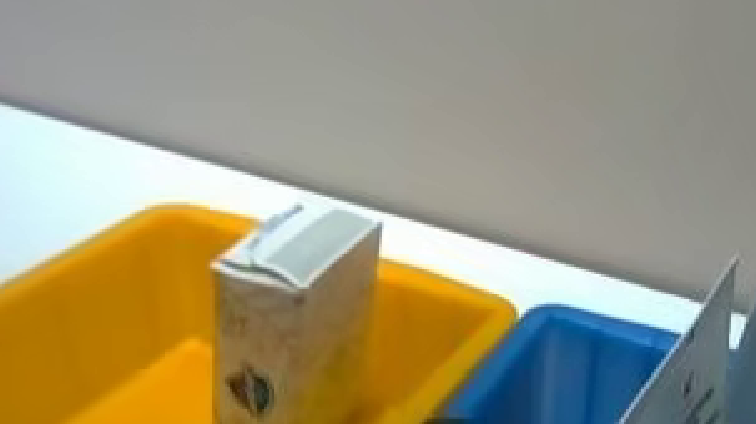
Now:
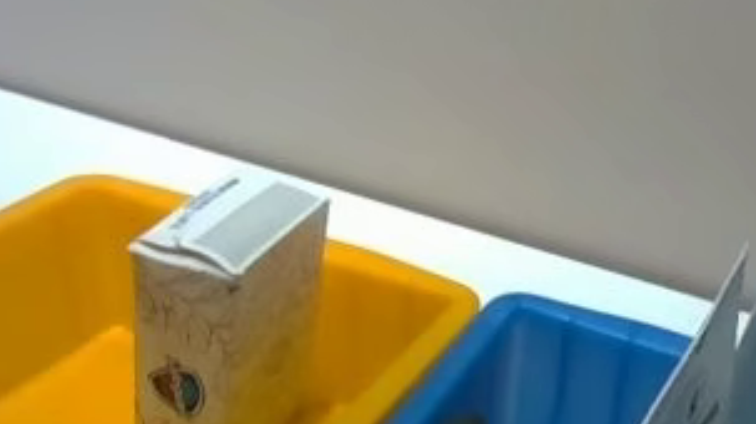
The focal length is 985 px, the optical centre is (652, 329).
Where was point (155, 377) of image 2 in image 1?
[231, 381]
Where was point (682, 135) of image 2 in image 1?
[703, 157]
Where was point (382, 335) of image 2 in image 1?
[429, 343]
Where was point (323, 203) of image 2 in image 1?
[376, 226]
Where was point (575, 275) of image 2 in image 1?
[605, 289]
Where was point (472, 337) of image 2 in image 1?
[510, 345]
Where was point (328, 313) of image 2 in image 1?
[380, 324]
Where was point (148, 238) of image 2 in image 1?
[226, 257]
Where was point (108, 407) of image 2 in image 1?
[187, 410]
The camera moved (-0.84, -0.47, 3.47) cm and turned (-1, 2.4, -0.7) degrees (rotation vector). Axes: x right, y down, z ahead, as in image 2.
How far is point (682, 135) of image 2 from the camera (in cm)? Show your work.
Same point in image 1: (703, 157)
Lens distortion: small
With the camera's turn undone = (703, 157) rotated by (1, -2.4, 0.7) degrees = (664, 140)
Disparity in x = 664 - 682 = -18 px
Pixels from centre = 664 - 652 = 12 px
Depth = (focal length × move right - pixels from centre × move ahead) / disparity = (985 × (-0.84) - 12 × 3.47) / (-18) = (-827.4 - 41.64) / (-18) = -869.04 / (-18) = 48.3 cm
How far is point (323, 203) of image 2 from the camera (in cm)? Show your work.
Same point in image 1: (376, 226)
Lens distortion: small
With the camera's turn undone = (376, 226) rotated by (1, -2.4, 0.7) degrees = (332, 203)
Disparity in x = 332 - 323 = 9 px, too small to triangulate
Depth ≈ 31.9 cm
